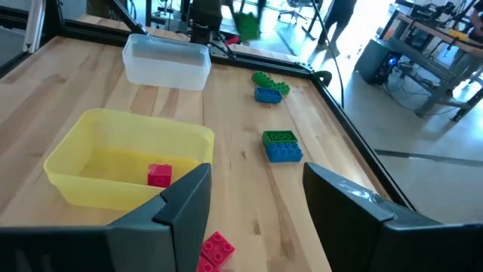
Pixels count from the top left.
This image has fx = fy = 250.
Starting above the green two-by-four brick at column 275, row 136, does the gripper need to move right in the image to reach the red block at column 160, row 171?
no
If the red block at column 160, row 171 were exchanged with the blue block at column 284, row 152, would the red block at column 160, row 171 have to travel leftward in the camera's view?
no
